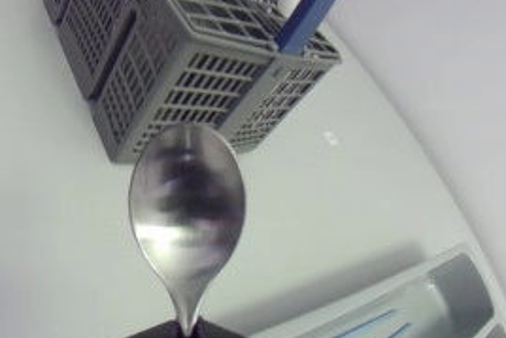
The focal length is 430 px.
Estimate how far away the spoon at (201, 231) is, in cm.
9.7
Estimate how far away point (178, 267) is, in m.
0.10
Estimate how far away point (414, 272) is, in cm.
31.3
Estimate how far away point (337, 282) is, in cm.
34.3
